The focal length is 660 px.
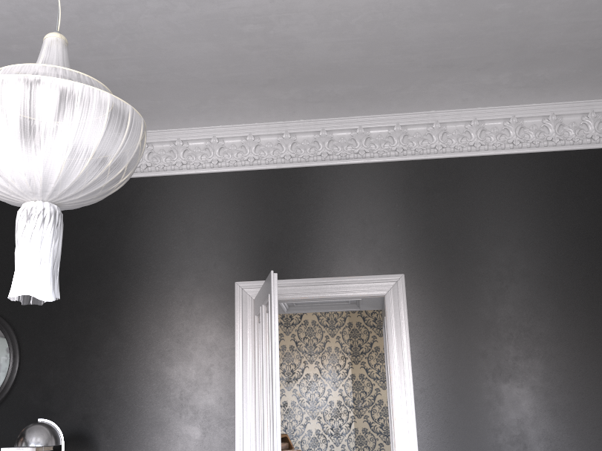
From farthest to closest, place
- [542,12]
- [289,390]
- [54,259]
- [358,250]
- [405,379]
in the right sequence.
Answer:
1. [289,390]
2. [358,250]
3. [405,379]
4. [542,12]
5. [54,259]

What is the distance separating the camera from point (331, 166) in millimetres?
5698

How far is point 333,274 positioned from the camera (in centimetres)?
542

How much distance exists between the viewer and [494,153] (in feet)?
18.3

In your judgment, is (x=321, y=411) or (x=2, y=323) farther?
(x=321, y=411)

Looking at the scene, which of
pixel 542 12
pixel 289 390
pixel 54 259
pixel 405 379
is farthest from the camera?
pixel 289 390

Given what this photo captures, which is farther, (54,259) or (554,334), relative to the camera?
(554,334)

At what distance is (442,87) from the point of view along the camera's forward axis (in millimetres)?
5219

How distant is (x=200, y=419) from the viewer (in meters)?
5.19

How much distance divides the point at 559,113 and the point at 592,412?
2414 mm

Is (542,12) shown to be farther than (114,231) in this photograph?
No

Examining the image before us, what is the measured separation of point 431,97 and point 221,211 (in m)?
2.00

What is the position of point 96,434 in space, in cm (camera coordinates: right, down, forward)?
(-163, 167, 522)

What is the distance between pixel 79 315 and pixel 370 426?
9452mm

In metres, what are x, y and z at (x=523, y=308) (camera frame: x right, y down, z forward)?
(1.75, 0.65, 5.22)

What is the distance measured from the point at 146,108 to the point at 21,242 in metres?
3.13

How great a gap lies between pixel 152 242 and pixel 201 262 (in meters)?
0.48

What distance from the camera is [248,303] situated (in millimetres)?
5406

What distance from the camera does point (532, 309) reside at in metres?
5.21

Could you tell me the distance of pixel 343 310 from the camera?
596 cm

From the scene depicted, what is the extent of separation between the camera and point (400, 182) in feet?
18.4

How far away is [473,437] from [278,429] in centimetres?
170

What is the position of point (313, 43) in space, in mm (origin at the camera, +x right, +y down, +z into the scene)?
(87, -1261, 4551)
